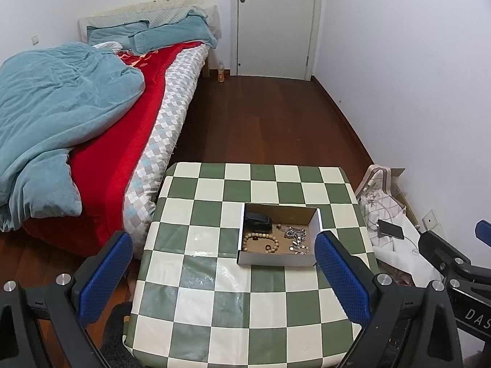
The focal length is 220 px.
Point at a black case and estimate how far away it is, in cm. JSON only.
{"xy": [257, 220], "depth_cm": 48.3}
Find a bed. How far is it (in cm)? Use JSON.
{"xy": [82, 139], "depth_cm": 63.8}
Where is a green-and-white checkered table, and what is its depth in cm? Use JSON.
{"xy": [220, 313], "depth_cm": 37.6}
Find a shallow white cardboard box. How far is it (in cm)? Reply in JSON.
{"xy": [275, 258], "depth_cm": 41.8}
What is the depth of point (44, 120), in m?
0.55
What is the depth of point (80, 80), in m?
0.79
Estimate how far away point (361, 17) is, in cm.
110.3
